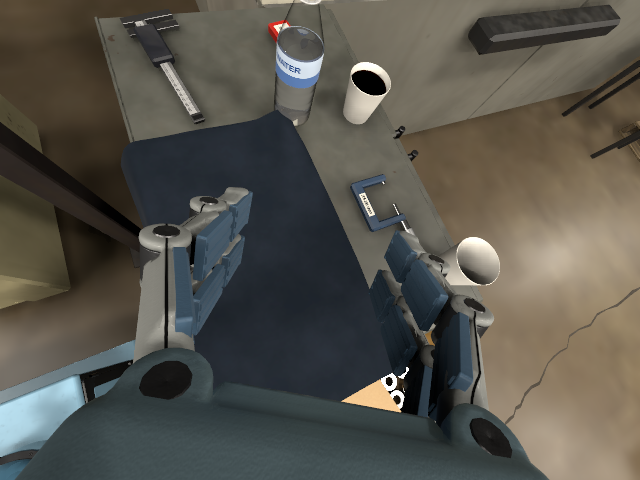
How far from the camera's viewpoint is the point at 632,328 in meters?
1.740

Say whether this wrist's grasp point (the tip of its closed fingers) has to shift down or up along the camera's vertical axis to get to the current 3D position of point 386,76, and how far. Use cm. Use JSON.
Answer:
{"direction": "up", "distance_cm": 27.8}

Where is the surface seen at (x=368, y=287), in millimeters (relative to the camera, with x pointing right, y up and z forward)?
(73, -71, 400)

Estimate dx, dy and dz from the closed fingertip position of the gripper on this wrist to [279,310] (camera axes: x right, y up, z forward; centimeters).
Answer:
(-5.3, -8.6, 21.6)

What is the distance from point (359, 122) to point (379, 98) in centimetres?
6.4

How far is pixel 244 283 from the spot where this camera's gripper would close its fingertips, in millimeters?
244

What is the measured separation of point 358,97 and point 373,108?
38 mm

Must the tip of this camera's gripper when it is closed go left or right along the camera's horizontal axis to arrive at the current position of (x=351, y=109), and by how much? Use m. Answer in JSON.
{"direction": "right", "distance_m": 0.057}

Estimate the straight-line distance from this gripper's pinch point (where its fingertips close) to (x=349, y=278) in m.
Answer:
0.257

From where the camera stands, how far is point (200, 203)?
0.112 meters

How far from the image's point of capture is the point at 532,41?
110.3cm

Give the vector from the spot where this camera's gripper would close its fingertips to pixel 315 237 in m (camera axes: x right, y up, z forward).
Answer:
(-0.004, 0.014, 0.256)

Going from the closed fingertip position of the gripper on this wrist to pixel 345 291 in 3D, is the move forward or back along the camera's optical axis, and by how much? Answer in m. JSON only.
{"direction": "forward", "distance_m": 0.242}

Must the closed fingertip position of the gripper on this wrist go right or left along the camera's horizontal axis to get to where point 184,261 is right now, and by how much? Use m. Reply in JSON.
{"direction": "left", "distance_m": 0.036}

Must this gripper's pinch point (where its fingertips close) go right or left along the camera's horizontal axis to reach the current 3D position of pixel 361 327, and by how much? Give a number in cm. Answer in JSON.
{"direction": "right", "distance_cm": 6.2}

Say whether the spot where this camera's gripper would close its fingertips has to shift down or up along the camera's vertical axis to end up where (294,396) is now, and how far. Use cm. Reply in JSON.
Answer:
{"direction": "down", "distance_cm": 2.1}

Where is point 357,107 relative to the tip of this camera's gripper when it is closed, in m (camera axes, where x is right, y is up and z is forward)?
(0.065, 0.231, 0.296)

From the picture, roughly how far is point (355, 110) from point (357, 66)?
0.064m

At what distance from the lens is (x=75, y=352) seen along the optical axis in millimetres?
1112

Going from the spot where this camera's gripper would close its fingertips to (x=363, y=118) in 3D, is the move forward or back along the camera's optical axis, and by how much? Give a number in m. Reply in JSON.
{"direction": "forward", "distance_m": 0.323}
